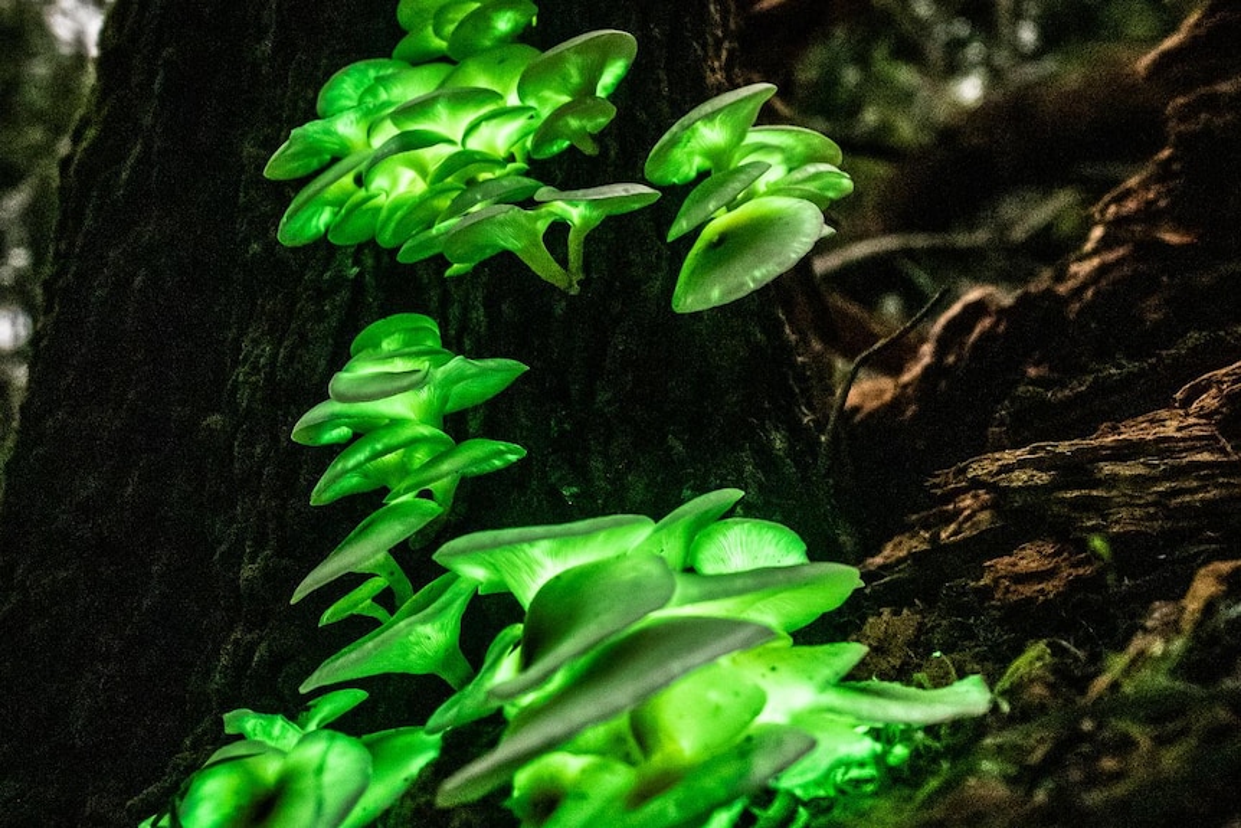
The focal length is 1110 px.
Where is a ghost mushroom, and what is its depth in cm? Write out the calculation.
Position in the image: (746, 251)
Opposite edges: (673, 298), (815, 206)
Apparent size = √((815 − 673)² + (298 − 206)²) = 169 px
True size ≈ 8.9 cm
Distance = focal length × true size / apparent size = 1110 × 8.9 / 169 = 58.5 cm
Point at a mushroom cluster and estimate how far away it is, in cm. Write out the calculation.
Position in the image: (399, 464)
Opposite edges: (339, 674), (419, 314)
Apparent size = √((419 − 339)² + (674 − 314)²) = 369 px
True size ≈ 19.0 cm
Distance = focal length × true size / apparent size = 1110 × 19.0 / 369 = 57.2 cm
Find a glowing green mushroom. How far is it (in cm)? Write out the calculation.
Position in the image: (603, 693)
Opposite edges: (436, 797), (765, 627)
Apparent size = √((765 − 436)² + (797 − 627)²) = 370 px
True size ≈ 13.8 cm
Distance = focal length × true size / apparent size = 1110 × 13.8 / 370 = 41.4 cm
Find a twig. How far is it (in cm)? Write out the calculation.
Position in the image: (863, 363)
Opposite edges: (824, 442), (940, 288)
Apparent size = √((940 − 824)² + (442 − 288)²) = 193 px
True size ≈ 11.3 cm
Distance = focal length × true size / apparent size = 1110 × 11.3 / 193 = 65.0 cm
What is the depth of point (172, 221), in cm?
74.8
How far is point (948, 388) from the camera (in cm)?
71.2
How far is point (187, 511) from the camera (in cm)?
67.0
